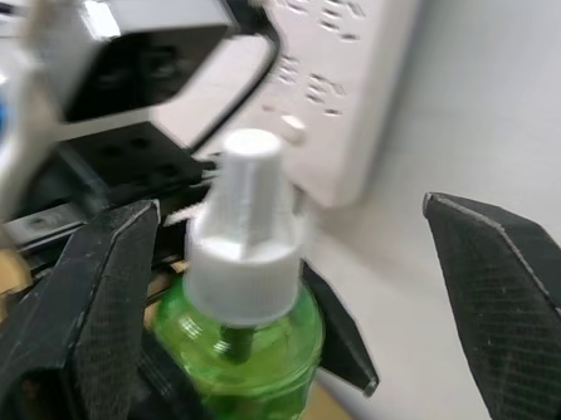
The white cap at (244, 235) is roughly 0.027 m across.
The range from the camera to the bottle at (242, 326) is 0.122 m.
